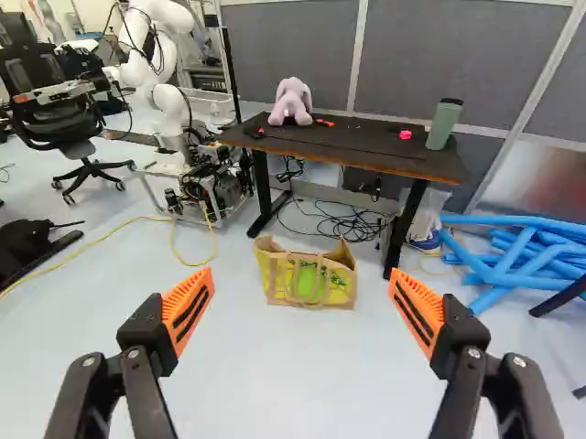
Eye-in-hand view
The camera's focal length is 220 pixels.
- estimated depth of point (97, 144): 106.7 inches.
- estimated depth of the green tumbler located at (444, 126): 34.9 inches.
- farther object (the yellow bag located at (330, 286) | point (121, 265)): Point (121, 265).
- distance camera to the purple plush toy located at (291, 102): 45.7 inches.
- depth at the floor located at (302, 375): 34.3 inches.
